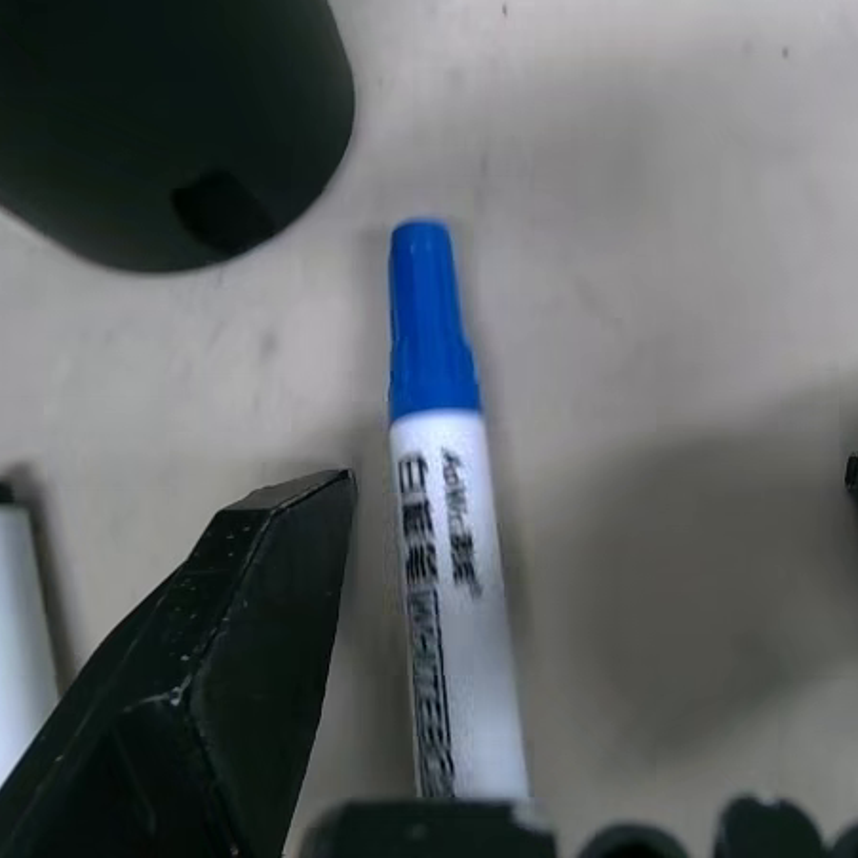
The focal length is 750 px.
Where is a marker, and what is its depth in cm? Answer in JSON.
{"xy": [465, 687], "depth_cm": 8.8}
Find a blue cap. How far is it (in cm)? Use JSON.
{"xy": [430, 352], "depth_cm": 10.1}
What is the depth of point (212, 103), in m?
0.090
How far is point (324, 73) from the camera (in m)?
0.107
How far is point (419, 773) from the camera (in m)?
0.089
